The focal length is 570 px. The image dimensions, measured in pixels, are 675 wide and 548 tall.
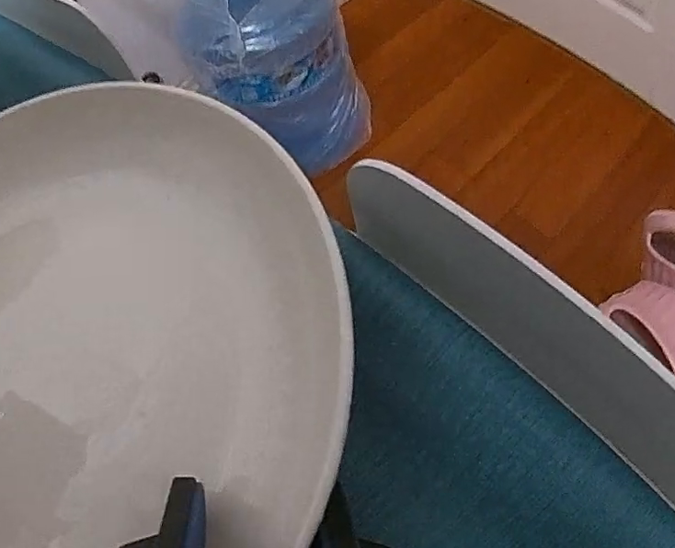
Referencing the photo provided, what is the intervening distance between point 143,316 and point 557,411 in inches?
3.94

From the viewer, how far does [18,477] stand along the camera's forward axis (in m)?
0.121

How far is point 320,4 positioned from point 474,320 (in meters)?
0.736

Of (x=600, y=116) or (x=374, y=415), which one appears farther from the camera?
(x=600, y=116)

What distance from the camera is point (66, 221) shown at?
14.8 centimetres

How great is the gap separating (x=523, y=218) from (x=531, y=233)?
1.19 inches

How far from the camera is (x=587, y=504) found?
106 mm

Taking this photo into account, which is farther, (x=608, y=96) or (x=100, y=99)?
(x=608, y=96)

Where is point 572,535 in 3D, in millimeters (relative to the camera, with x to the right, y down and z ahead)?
(52, 53, 104)

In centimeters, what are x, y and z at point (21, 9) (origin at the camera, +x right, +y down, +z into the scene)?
(-12.6, -11.7, 19.3)

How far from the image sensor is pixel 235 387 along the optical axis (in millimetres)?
120

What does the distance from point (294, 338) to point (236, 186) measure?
0.134 feet

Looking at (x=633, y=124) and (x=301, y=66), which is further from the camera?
(x=633, y=124)

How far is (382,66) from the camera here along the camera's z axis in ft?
3.647

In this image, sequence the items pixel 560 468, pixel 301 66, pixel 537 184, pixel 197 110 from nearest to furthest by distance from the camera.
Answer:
pixel 560 468, pixel 197 110, pixel 301 66, pixel 537 184

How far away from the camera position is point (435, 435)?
11.8cm

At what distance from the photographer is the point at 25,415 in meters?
0.128

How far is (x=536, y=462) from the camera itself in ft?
0.366

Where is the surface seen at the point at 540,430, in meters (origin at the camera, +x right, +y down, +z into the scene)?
(0.045, 0.032, 0.114)

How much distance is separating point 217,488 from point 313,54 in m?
0.763

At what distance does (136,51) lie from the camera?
917mm

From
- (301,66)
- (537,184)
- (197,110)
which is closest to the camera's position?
(197,110)
